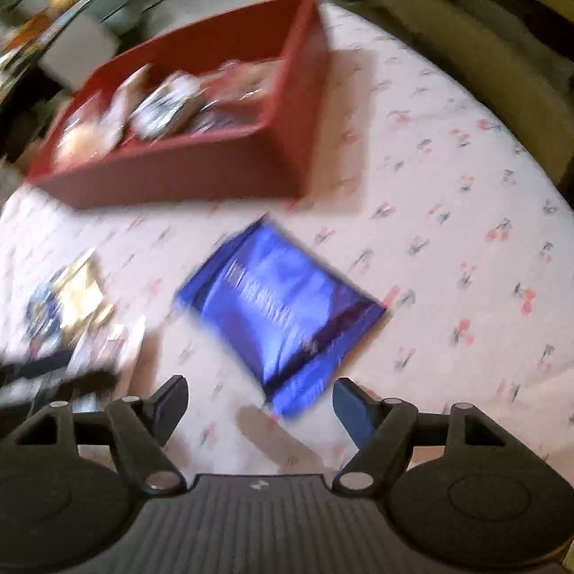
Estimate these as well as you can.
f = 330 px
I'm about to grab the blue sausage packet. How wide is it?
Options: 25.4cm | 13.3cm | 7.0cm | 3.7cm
7.0cm
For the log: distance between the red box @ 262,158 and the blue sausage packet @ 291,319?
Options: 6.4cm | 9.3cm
9.3cm
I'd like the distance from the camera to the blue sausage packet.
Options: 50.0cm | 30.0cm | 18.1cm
18.1cm
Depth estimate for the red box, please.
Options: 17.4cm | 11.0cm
17.4cm
